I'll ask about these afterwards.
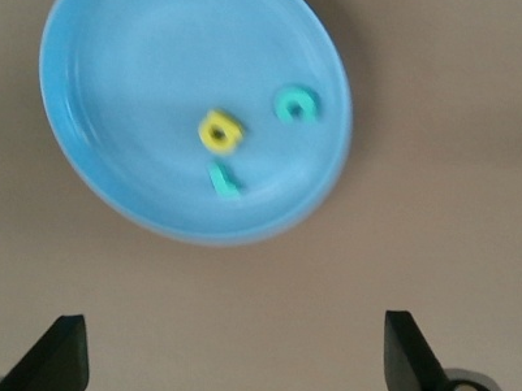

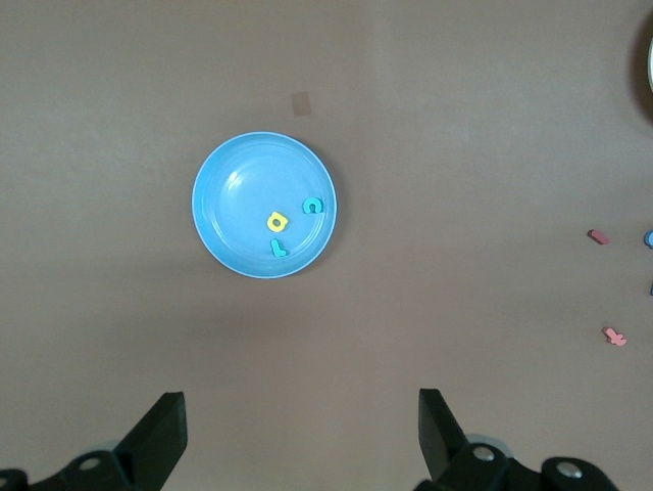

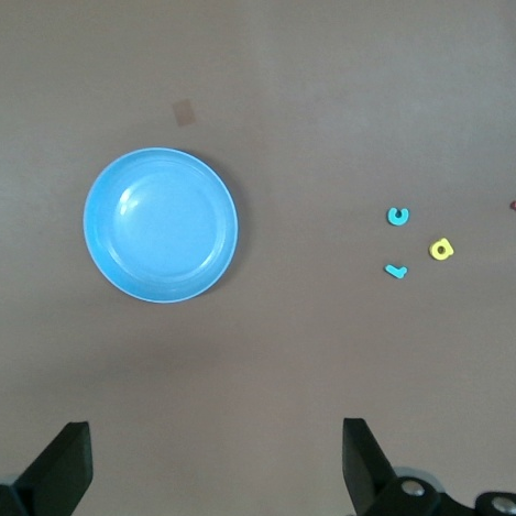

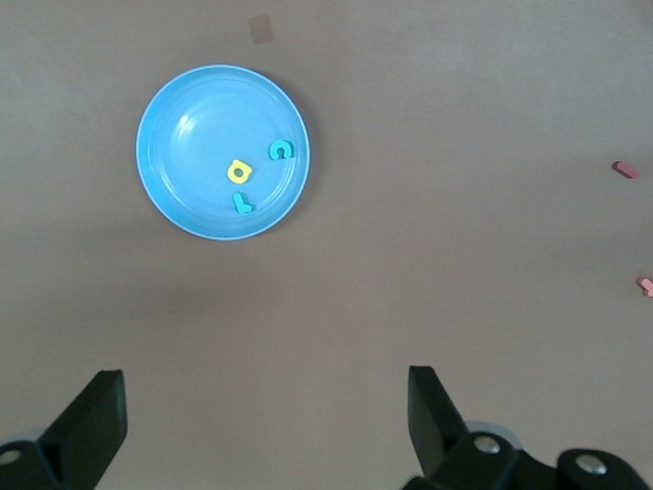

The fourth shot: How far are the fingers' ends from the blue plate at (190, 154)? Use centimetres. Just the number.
43.1
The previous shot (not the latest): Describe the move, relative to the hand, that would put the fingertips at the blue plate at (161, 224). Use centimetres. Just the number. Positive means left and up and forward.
10.3, 8.5, 40.5
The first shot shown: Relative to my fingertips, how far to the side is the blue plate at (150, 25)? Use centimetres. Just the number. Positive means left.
6.4
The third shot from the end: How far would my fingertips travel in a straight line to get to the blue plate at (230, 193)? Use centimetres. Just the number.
43.2
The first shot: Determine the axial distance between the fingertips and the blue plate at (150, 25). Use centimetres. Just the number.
15.6
